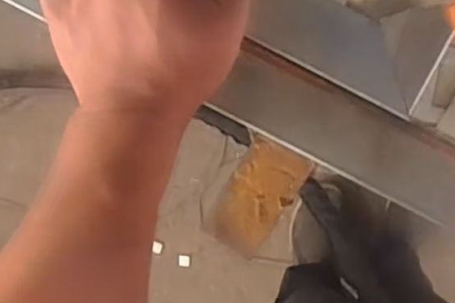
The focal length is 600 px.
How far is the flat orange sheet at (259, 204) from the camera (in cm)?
46.3
